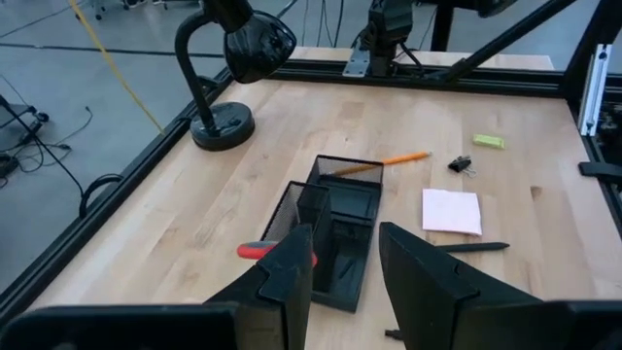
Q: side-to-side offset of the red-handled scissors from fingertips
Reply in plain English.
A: Lining my fingers up with the red-handled scissors takes a sideways move of 2.4 in left.
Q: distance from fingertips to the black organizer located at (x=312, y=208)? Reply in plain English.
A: The black organizer located at (x=312, y=208) sits 11.4 in from the gripper's fingertips.
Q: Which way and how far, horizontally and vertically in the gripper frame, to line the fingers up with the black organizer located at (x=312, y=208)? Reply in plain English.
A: The alignment correction needed for the black organizer located at (x=312, y=208) in the gripper frame is 0.5 in left and 4.6 in down.
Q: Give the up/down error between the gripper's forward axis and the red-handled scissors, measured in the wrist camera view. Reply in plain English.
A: In the end effector's frame, the red-handled scissors's up/down displacement from the approach line is 3.5 in down.
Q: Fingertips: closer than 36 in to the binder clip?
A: yes
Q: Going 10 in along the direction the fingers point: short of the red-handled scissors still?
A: no
